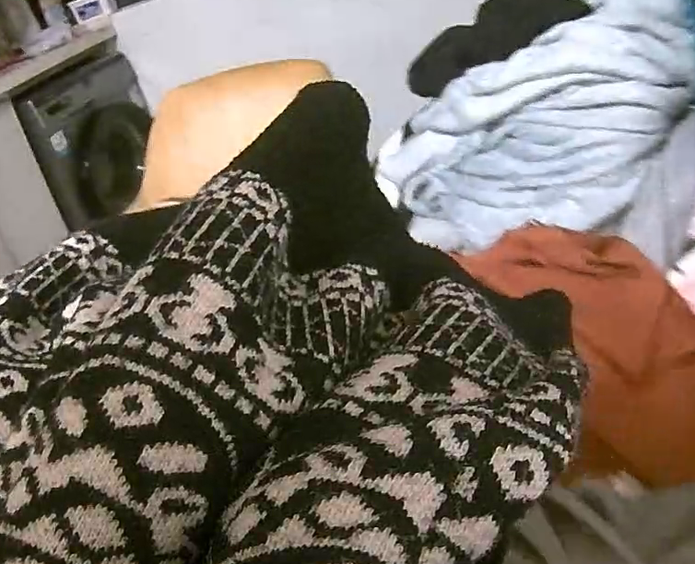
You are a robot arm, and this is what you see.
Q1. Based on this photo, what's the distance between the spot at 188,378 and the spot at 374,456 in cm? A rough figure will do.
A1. 3 cm

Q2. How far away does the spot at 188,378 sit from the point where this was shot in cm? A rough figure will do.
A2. 10 cm

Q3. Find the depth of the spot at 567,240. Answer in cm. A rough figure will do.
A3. 76 cm

